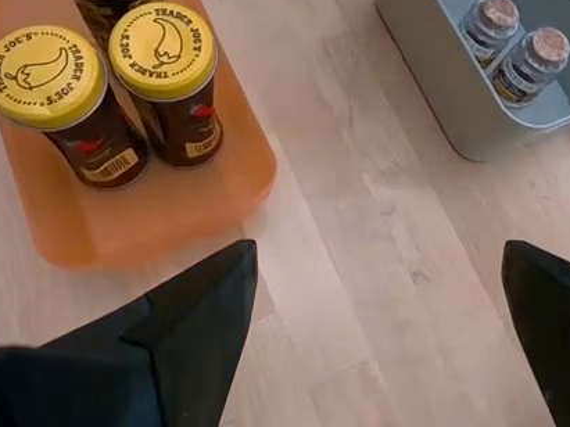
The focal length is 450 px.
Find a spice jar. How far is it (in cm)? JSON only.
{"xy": [47, 88], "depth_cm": 19.7}
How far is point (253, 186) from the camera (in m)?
0.314
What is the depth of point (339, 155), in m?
0.334
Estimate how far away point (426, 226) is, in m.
0.328
